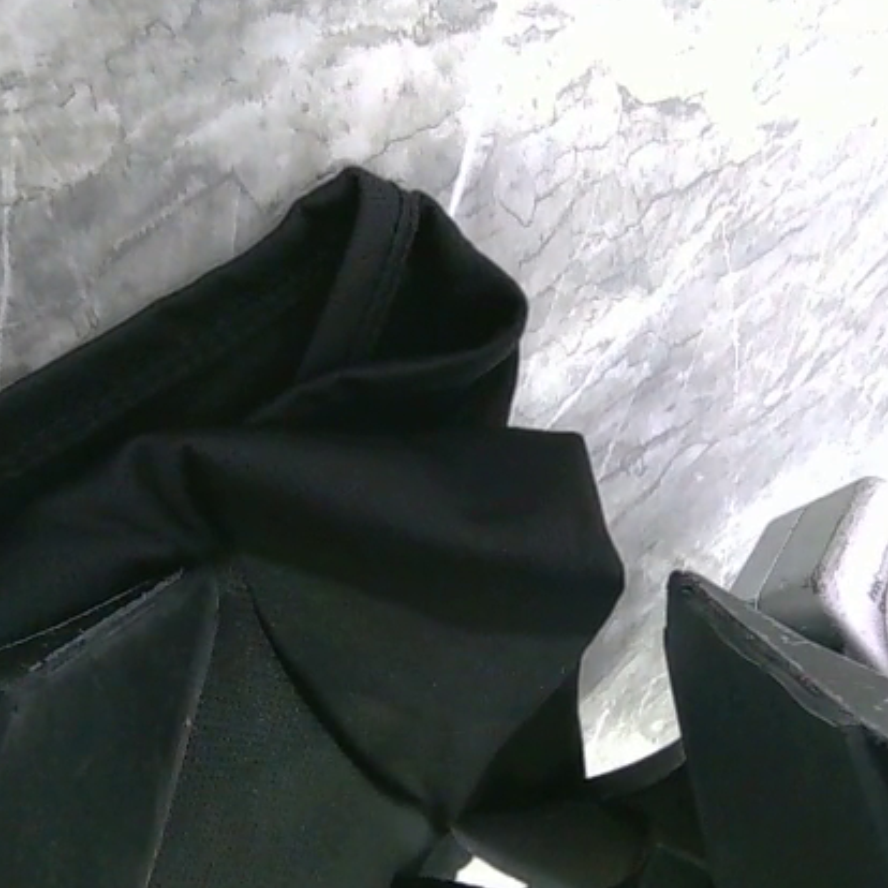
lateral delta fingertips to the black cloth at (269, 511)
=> left by 27 millimetres
